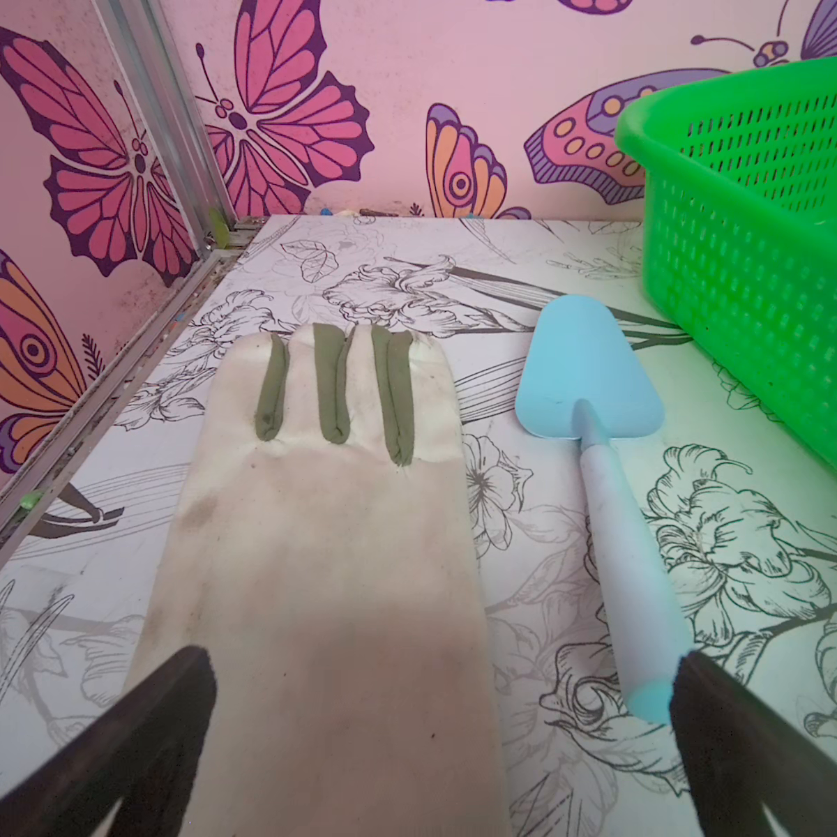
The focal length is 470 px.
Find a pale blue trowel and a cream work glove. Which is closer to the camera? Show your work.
Pale blue trowel: at (590, 377), depth: about 24.9 cm
Cream work glove: at (325, 552), depth: about 19.5 cm
Comparison: 19.5 < 24.9
Closer: cream work glove
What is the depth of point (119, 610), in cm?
19.2
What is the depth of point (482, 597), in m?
0.188
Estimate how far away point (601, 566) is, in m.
0.177
